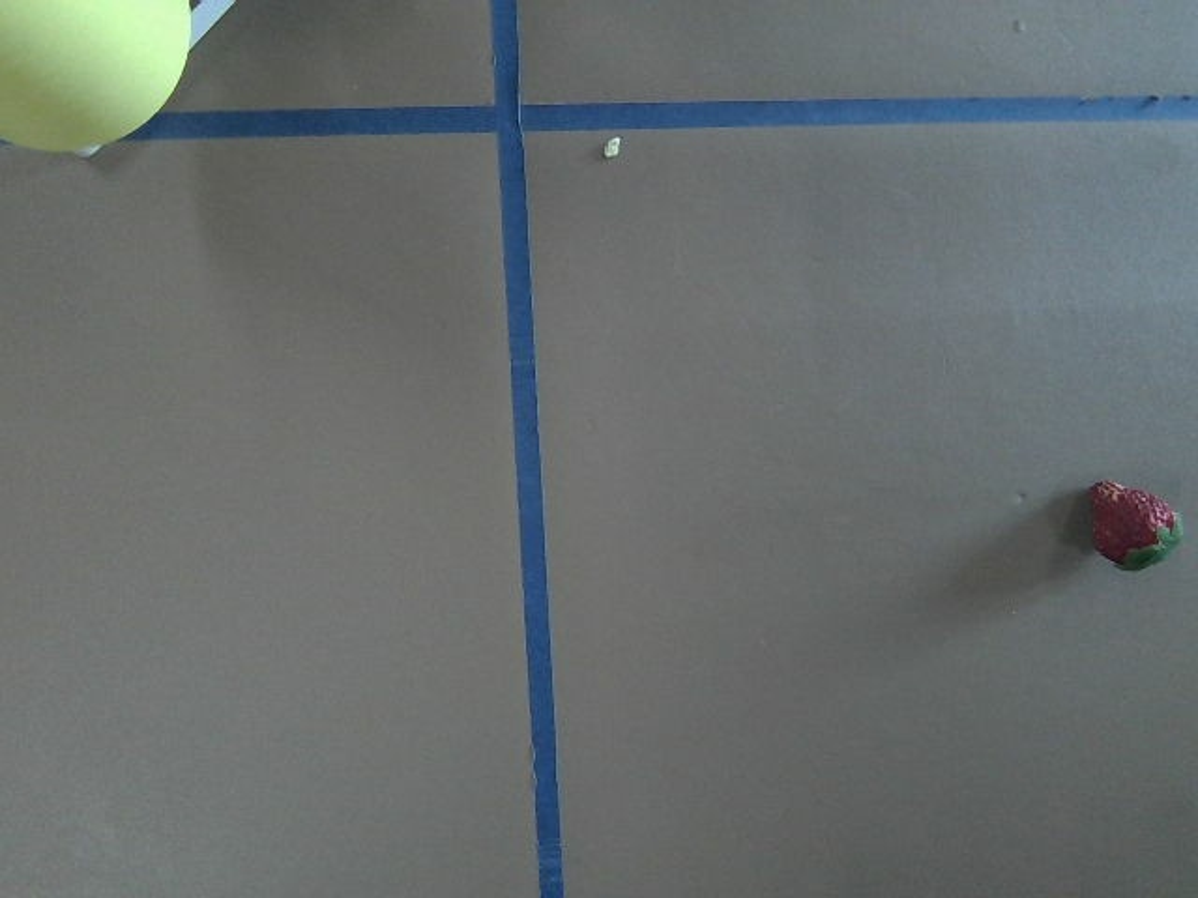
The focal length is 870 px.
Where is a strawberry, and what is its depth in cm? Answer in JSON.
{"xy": [1137, 528], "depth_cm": 34.6}
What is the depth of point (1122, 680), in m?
0.379
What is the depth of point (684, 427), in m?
0.350
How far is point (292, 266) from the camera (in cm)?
33.0
